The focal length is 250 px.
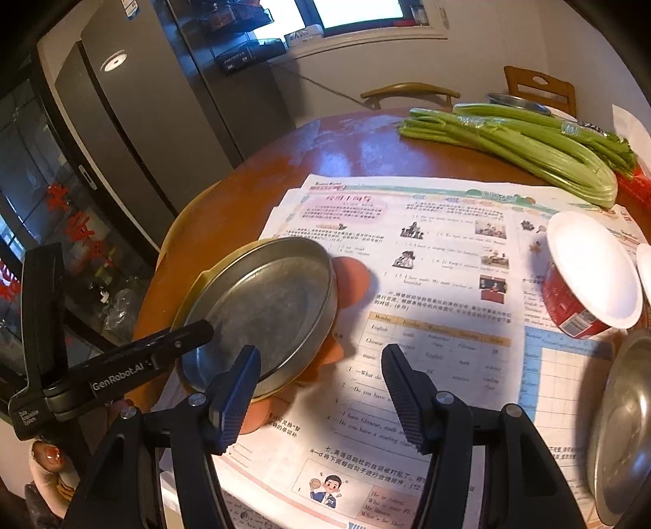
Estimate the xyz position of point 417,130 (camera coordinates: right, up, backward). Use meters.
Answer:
(0.170, 0.278, -0.364)

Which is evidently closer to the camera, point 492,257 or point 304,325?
point 304,325

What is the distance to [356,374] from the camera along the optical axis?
0.17 metres

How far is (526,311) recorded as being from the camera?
146mm

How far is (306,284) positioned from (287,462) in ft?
0.42

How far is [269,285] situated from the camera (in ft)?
0.66

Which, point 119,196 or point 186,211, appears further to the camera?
point 119,196

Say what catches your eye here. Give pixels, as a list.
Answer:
- metal bowl [622,427]
- red cup [586,277]

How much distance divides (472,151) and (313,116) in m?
1.17

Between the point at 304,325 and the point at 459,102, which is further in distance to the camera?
the point at 459,102

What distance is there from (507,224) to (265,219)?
29.6 cm

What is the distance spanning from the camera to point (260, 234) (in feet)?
1.00

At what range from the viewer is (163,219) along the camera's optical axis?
3.702 feet

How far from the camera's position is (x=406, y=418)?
77 millimetres

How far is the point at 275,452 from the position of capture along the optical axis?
14.3cm

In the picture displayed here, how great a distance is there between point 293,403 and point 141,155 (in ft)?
3.92

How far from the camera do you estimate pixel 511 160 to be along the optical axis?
0.835 ft

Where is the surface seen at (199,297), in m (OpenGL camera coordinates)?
(-0.112, -0.012, -0.207)
